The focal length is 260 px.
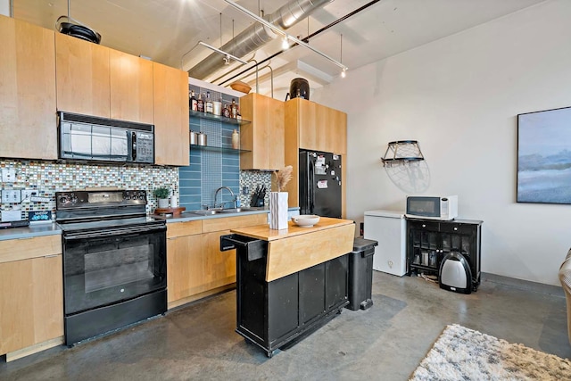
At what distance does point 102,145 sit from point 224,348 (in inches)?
88.3

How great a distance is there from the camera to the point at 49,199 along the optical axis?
2.56 m

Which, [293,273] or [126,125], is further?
[126,125]

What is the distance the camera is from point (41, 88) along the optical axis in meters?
2.27

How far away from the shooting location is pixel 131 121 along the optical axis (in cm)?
275

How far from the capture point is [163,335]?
2.32 metres

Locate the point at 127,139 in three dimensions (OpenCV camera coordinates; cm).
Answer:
(-167, -54, 272)

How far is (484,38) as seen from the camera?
3.61 m

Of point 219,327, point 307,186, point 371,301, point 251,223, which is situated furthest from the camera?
point 307,186

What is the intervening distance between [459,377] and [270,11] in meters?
4.18

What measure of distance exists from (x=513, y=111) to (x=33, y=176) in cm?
559

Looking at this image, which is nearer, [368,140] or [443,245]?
[443,245]

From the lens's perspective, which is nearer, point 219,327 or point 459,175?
point 219,327

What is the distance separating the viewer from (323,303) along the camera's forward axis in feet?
8.05

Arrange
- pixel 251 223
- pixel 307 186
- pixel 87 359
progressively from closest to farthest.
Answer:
pixel 87 359
pixel 251 223
pixel 307 186

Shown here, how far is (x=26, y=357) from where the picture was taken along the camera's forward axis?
204 cm

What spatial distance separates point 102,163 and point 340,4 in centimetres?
337

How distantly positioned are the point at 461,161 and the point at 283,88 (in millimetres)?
4054

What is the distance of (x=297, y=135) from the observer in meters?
4.26

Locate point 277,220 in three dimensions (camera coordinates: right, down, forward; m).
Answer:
(-0.07, 0.26, 2.20)

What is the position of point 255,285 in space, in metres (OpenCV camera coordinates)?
(-0.24, 0.77, 2.07)

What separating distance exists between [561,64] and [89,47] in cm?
525

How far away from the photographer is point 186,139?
125 inches
